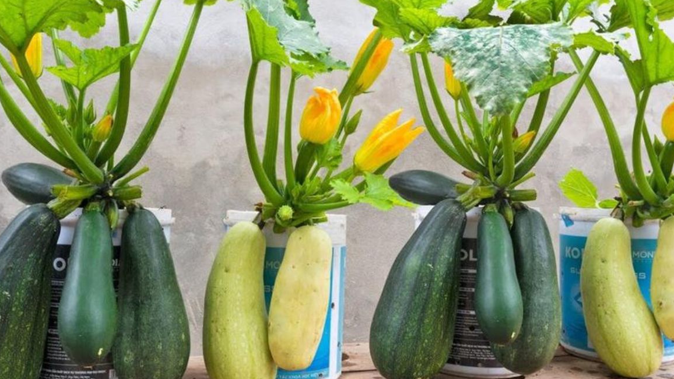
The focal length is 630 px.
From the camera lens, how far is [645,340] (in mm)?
787

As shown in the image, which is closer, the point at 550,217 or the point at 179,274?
the point at 179,274

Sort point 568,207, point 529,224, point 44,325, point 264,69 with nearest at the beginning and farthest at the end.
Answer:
point 44,325 < point 529,224 < point 568,207 < point 264,69

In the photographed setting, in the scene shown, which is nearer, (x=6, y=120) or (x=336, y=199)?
(x=336, y=199)

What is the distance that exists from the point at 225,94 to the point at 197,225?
0.28 meters

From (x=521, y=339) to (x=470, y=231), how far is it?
0.14 metres

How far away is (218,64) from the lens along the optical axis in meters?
1.32

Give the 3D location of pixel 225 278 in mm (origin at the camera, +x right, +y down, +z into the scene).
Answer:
(-119, 95, 673)

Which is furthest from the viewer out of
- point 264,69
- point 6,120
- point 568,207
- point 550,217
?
point 550,217

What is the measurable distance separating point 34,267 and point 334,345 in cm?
34

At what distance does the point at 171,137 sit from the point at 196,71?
0.15 m

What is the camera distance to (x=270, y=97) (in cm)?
73

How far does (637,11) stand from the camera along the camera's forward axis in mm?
702

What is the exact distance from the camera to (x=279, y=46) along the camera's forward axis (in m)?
0.61

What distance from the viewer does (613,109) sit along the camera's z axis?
175cm

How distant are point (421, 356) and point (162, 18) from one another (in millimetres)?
888

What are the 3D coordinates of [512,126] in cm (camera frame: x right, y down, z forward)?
(22, -8, 80)

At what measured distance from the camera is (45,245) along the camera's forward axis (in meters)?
0.60

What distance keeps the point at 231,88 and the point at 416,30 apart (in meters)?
0.69

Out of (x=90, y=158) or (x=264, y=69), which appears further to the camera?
(x=264, y=69)

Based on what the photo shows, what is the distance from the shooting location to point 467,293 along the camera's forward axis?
0.77 meters

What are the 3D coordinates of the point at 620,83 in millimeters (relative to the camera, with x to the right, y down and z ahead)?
(776, -292, 1761)

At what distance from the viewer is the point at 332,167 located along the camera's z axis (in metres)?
0.71
